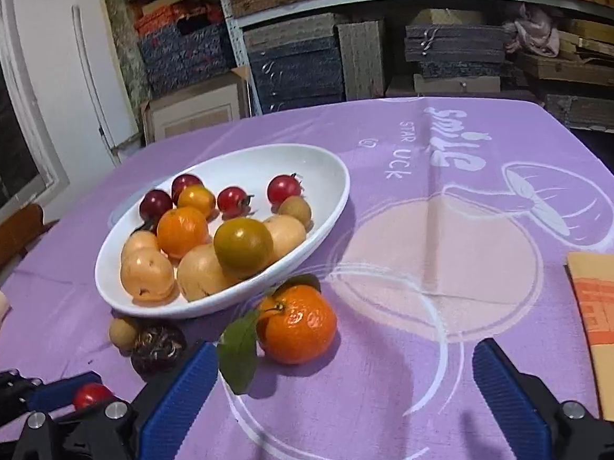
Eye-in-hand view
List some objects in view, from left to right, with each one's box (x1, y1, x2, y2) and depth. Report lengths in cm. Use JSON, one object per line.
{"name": "red cherry tomato", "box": [73, 383, 115, 411], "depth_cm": 13.5}
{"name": "white oval plate", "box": [95, 144, 350, 319], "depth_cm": 30.3}
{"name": "beige round fruit", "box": [109, 317, 139, 353], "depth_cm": 19.2}
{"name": "beige round fruit", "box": [120, 248, 177, 303], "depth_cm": 20.5}
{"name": "beige round fruit", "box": [121, 231, 160, 262], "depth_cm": 23.6}
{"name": "dark brown wrinkled fruit", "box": [130, 323, 187, 379], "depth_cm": 17.6}
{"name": "red cherry tomato", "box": [139, 189, 174, 222], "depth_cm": 29.9}
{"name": "wooden picture frame", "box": [142, 68, 251, 145], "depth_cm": 120.9}
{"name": "small orange fruit", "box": [156, 207, 210, 259], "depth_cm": 24.3}
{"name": "beige round fruit", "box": [177, 245, 238, 302], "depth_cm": 19.3}
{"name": "small orange fruit", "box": [177, 185, 216, 219], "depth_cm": 29.2}
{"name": "beige round fruit", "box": [213, 217, 273, 279], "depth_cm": 18.2}
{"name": "red cherry tomato", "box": [217, 186, 252, 218], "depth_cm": 29.0}
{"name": "small orange fruit", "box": [257, 285, 337, 365], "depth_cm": 16.1}
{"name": "beige round fruit", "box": [264, 215, 306, 263], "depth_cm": 22.1}
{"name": "red cherry tomato", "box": [267, 174, 303, 205], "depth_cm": 28.2}
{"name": "beige round fruit", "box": [278, 196, 312, 229], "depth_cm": 25.1}

